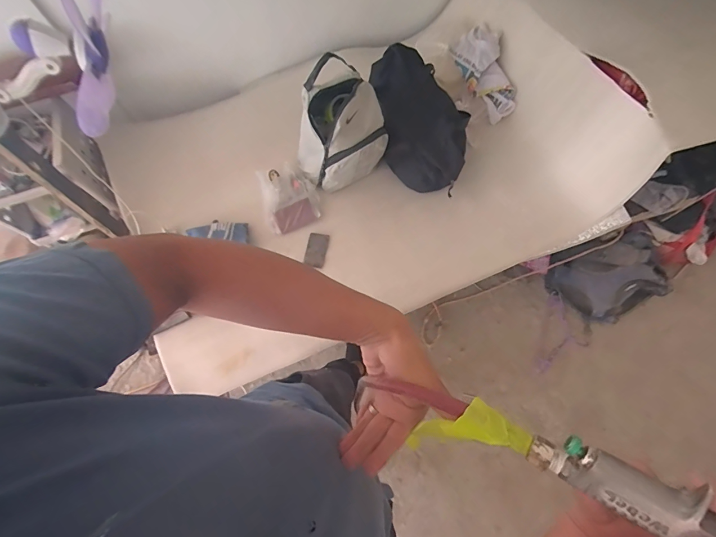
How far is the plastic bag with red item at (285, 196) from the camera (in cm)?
114.8
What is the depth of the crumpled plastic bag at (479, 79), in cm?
117.3
